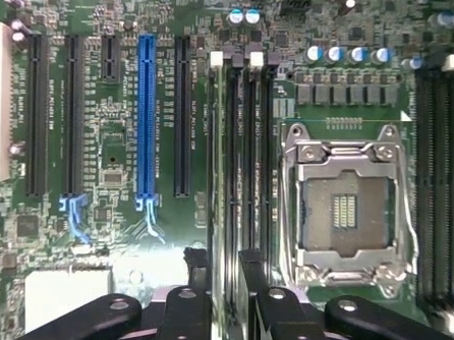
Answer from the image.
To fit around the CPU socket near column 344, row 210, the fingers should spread 7.8 cm.
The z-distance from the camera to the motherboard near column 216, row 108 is 23.3 cm.
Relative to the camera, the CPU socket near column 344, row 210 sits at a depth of 23.4 cm.
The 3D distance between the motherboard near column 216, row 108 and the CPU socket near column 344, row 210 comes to 9.6 cm.
